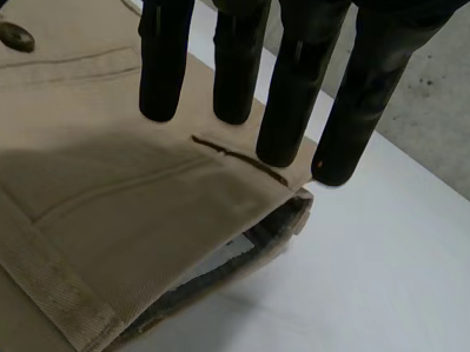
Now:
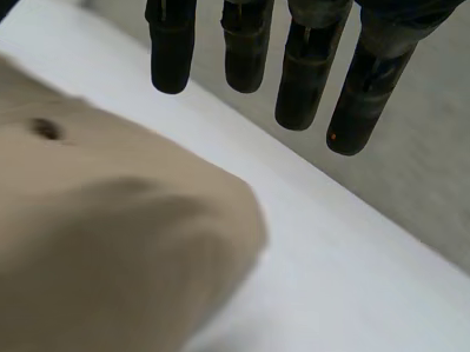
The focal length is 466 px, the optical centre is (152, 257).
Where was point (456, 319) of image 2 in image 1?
[385, 187]
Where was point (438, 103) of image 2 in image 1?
out of view
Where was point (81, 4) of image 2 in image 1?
out of view
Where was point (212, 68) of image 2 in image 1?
out of view
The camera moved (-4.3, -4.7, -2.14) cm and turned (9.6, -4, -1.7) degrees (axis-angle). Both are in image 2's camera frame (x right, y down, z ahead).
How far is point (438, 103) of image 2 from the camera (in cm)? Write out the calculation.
Match in image 1: out of view, so can't triangulate
Depth ≈ 58.7 cm
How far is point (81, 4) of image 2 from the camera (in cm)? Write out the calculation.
Match in image 1: out of view, so can't triangulate
Depth ≈ 90.7 cm
